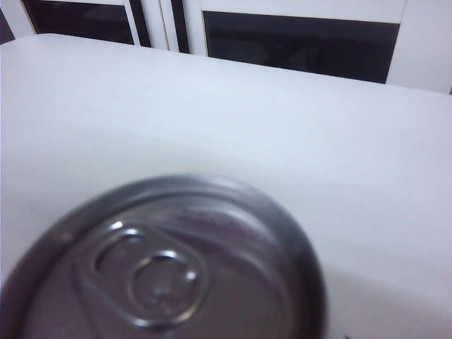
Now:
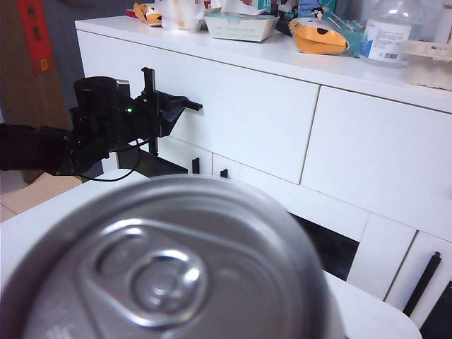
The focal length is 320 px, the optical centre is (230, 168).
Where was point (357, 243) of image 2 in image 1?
[397, 25]
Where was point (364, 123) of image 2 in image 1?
out of view
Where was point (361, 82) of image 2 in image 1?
out of view
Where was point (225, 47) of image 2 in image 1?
out of view
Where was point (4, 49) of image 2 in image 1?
out of view
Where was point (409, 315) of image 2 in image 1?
out of view
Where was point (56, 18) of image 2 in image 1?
out of view
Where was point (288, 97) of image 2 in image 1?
out of view
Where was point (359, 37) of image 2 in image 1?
out of view
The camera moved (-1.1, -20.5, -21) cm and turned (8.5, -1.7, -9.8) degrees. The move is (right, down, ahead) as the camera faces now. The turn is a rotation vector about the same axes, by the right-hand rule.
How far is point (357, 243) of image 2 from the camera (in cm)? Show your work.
Match in image 1: (397, 25)
Lens distortion: small
With the camera's turn undone = (397, 25) rotated by (-8.5, 1.7, 9.8) degrees = (419, 106)
Shift in y = 106 - 243 = -137 px
Pixels from centre = 106 - 168 = -62 px
Depth = (focal length * move down - pixels from centre * move ahead) / shift = (320 * (-20.5) - (-62) * (-21)) / (-137) = (-6560 - 1302) / (-137) = -7862 / (-137) = 57.4 cm
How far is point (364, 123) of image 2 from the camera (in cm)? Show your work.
Match in image 1: out of view, so can't triangulate
Depth by eye ≈ 48.6 cm
